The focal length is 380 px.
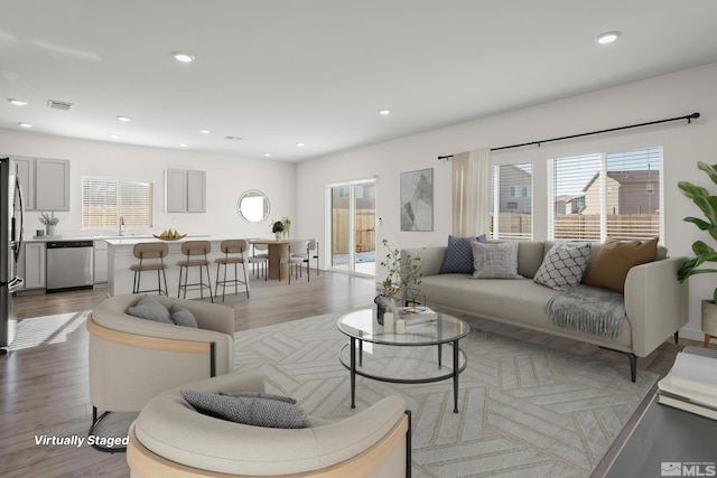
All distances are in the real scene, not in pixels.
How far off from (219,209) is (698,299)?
8250mm

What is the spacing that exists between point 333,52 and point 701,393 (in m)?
3.49

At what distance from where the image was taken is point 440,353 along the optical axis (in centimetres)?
293

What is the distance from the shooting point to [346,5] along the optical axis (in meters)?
2.76

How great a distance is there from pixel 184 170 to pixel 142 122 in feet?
7.43

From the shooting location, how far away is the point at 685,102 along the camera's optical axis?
12.6 feet

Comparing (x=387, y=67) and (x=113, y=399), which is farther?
(x=387, y=67)

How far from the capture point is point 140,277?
217 inches

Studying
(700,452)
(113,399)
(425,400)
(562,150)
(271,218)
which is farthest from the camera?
(271,218)

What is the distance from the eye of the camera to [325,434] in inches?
35.6

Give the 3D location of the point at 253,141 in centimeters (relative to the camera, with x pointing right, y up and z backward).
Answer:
(-201, 187, -734)

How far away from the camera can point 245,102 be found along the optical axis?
196 inches

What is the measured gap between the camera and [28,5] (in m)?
2.74

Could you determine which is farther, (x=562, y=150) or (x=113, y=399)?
(x=562, y=150)

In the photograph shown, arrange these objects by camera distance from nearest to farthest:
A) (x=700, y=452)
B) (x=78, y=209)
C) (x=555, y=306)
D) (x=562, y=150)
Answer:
(x=700, y=452) < (x=555, y=306) < (x=562, y=150) < (x=78, y=209)

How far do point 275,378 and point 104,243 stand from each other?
5641mm

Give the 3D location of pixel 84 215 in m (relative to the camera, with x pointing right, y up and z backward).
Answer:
(-5.10, 0.44, -7.13)

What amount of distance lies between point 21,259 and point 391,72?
6443mm

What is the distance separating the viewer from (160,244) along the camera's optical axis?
5266mm

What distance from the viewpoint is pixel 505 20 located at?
2957mm

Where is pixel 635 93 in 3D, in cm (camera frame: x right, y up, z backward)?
(301, 158, -416)

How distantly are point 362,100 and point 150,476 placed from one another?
4.67 meters
